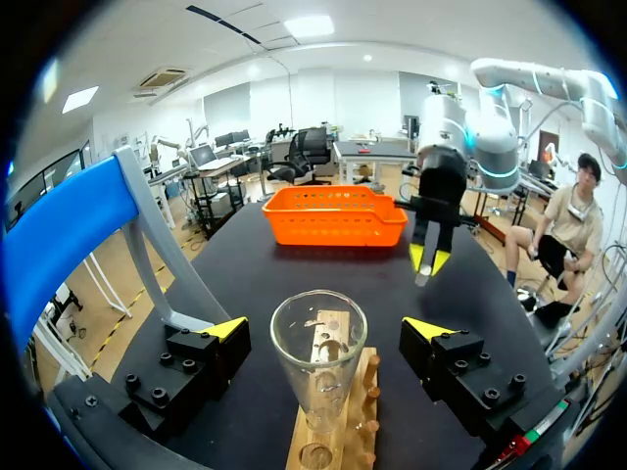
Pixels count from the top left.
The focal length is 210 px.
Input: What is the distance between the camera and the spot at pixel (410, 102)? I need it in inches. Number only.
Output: 152.7
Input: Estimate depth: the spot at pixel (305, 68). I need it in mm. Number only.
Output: 3552
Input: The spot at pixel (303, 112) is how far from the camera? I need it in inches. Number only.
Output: 169.8
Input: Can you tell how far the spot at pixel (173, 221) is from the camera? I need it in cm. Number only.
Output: 258.1
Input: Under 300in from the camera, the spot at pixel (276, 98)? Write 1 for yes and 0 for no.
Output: 1
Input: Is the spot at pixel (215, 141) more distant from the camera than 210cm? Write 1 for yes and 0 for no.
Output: 1
